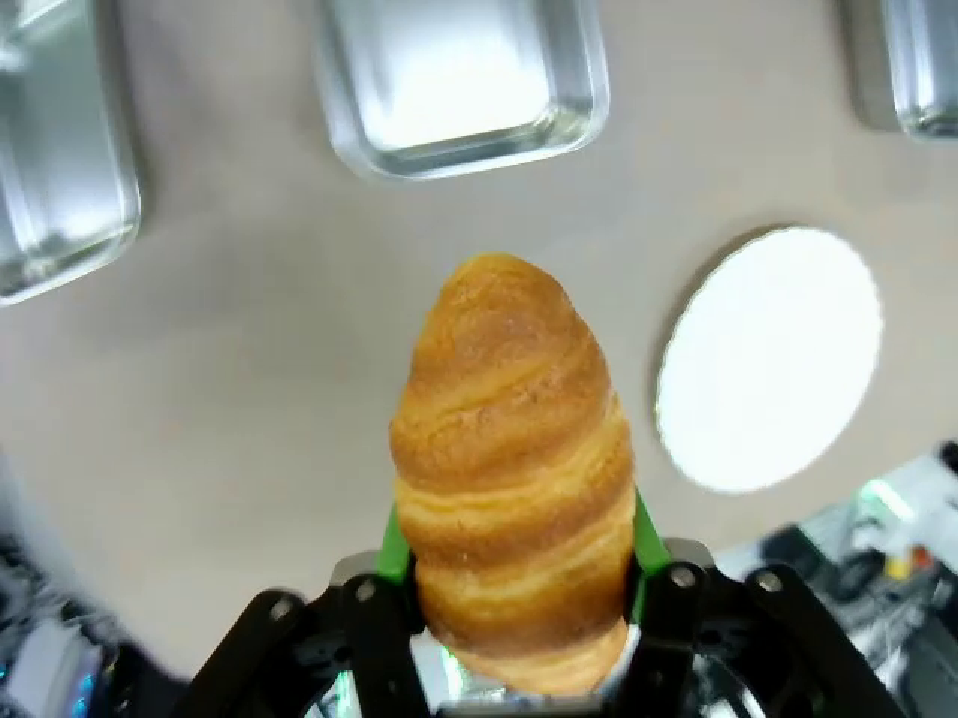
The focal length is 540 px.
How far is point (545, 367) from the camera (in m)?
0.099
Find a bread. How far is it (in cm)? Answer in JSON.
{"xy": [511, 442], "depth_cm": 9.9}
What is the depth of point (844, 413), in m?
0.412
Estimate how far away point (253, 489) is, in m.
0.354
